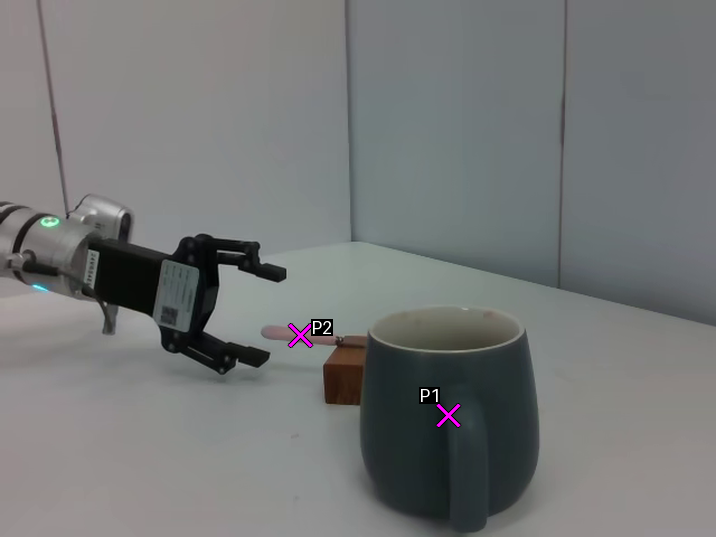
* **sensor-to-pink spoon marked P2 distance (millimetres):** 504
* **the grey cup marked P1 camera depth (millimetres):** 295
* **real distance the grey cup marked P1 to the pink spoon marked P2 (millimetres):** 226
